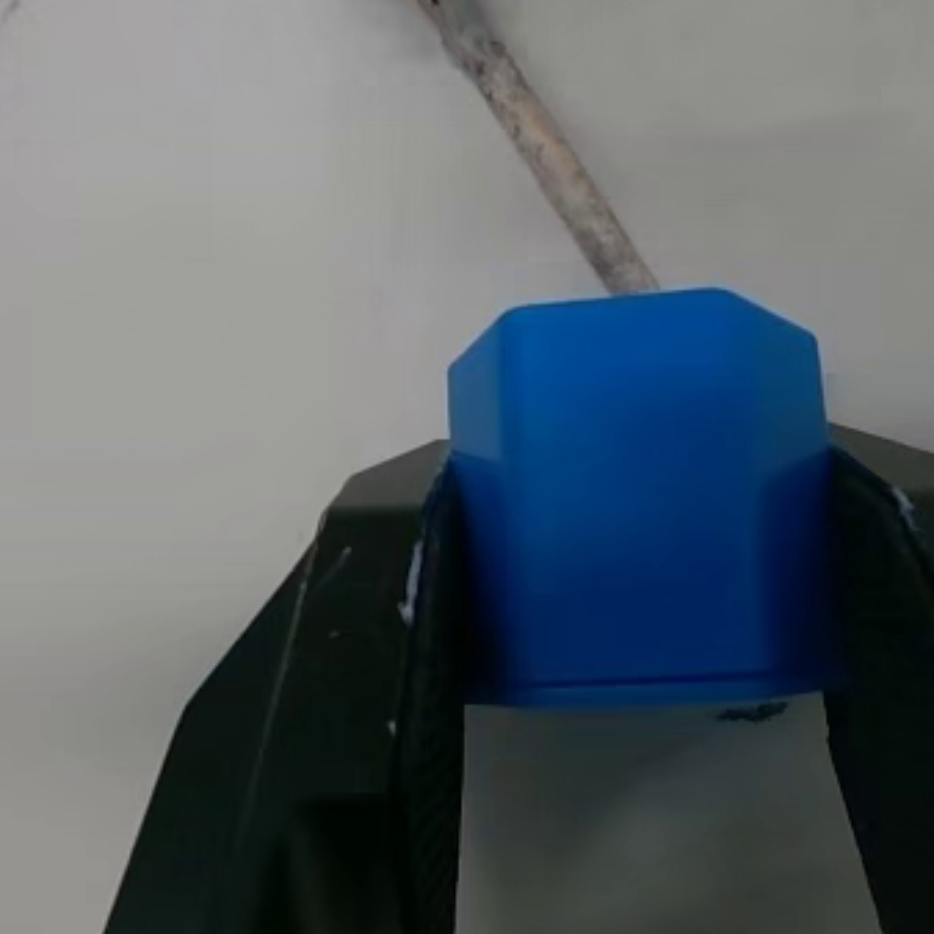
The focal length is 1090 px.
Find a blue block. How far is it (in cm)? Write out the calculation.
Location: (642, 437)
Endpoints: (633, 296), (649, 702)
Size in pixels = sqrt((649 - 633)^2 + (702 - 296)^2) = 406 px
Real size: about 2.9 cm
Distance = focal length * real size / size in pixels = 1090 * 2.9 / 406 = 7.8 cm
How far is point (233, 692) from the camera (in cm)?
6.5
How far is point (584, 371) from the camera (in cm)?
7.9
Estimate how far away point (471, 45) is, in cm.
11.9
